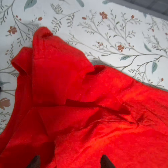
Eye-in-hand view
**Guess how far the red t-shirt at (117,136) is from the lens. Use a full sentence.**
As far as I can tell, the red t-shirt at (117,136) is 195mm from the camera.

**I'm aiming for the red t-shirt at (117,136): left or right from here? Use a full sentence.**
Measured against the claw, the red t-shirt at (117,136) lies right.

